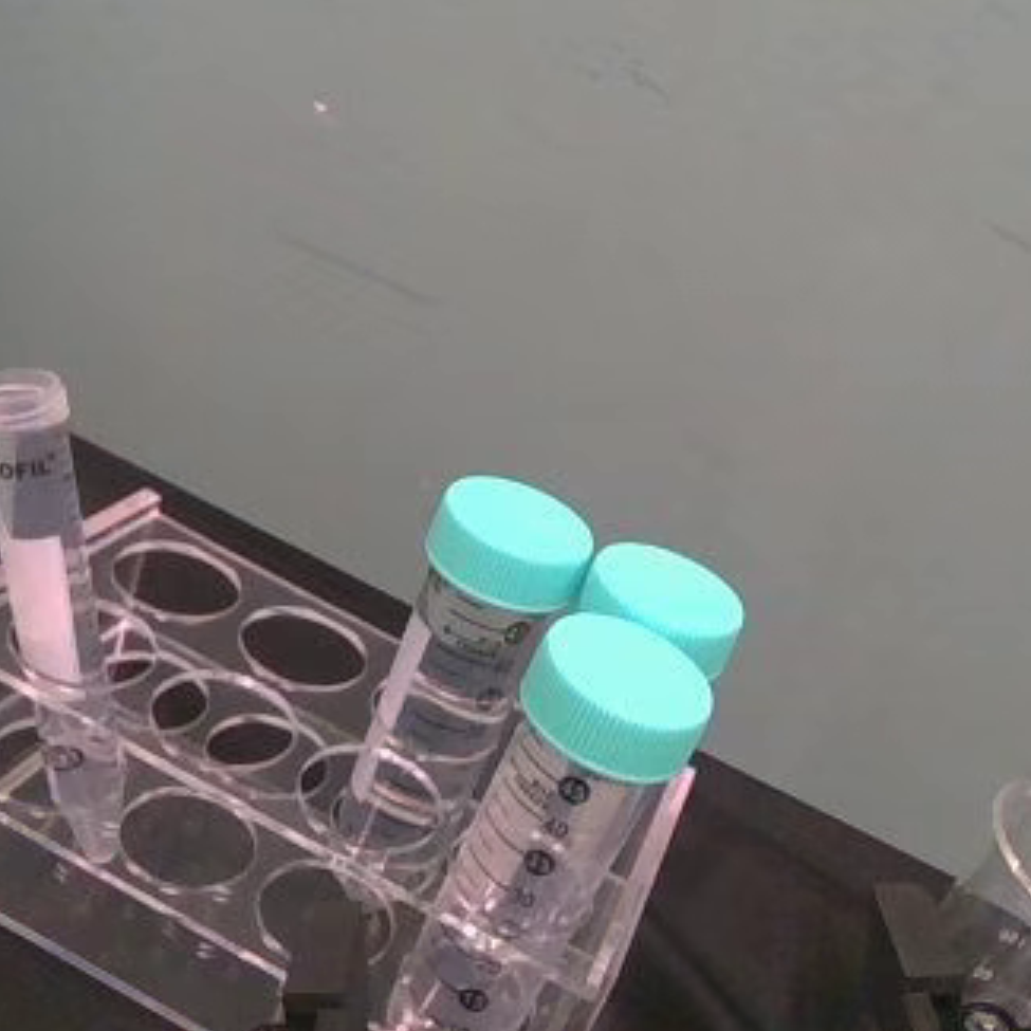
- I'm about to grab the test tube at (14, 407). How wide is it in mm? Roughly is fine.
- roughly 15 millimetres
